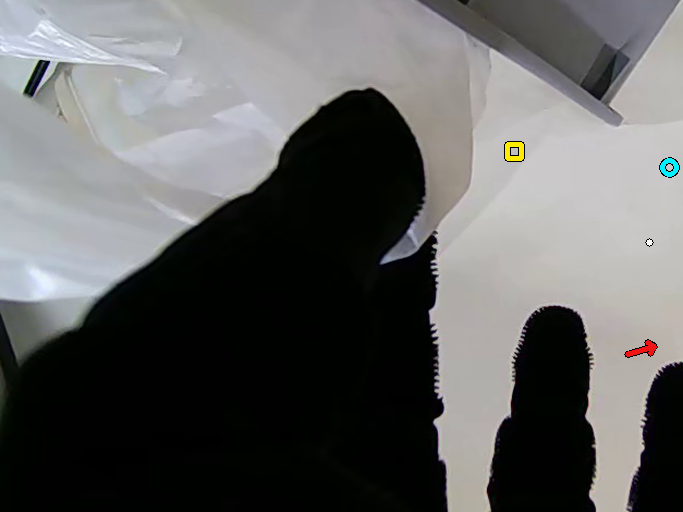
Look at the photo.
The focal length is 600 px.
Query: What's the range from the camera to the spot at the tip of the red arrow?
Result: 40.8 centimeters.
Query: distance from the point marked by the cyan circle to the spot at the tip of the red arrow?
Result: 14.1 centimeters.
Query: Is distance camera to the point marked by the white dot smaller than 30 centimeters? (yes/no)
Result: No.
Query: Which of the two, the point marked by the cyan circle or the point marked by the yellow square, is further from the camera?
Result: The point marked by the yellow square.
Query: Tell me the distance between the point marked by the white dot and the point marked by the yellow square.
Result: 13.7 centimeters.
